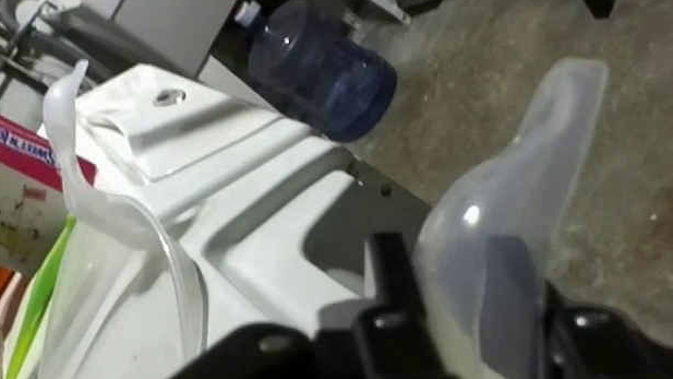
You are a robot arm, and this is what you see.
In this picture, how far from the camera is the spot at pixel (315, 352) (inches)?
5.0in

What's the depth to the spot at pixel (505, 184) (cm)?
17.2cm

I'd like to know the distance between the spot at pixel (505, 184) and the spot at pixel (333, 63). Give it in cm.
230.8cm

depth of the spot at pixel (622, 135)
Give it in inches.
65.1in

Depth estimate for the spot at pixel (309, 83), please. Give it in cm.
245.2cm

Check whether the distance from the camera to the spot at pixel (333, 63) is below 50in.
no

